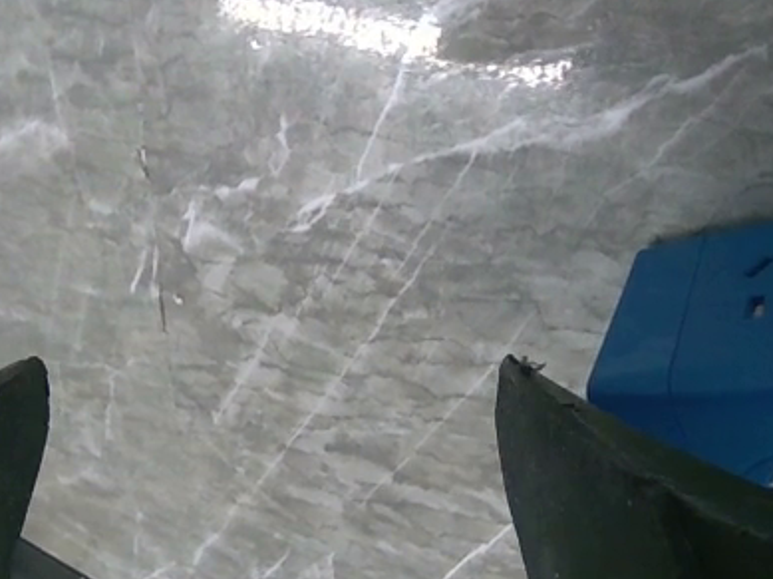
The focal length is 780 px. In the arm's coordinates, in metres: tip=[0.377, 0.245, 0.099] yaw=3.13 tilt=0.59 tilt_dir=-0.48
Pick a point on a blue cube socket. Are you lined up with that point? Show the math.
Blue cube socket: pixel (760, 349)
Going straight down, the gripper lands at: (439, 193)
Error right in the image ≈ 0.077 m
Error up in the image ≈ 0.016 m, ignoring height (the point only appears below the landing spot because of the viewpoint)
Image right, in the arm's axes = (cos(yaw), sin(yaw)) = (cos(3.13), sin(3.13)) = (-1.000, 0.012)
Image up, in the arm's axes = (-sin(yaw), cos(yaw)) = (-0.012, -1.000)
Move = error right × image right + error up × image up = 0.077 × (-1.000, 0.012) + 0.016 × (-0.012, -1.000) = (-0.077, -0.015) m
Goal = tip + move = (0.377, 0.245) + (-0.077, -0.015) = (0.300, 0.230) m
Length of the move = √((-0.077)² + (-0.015)²) = 0.078 m
Lined up (within 0.02 m)? 0.078 ≥ 0.02, so no
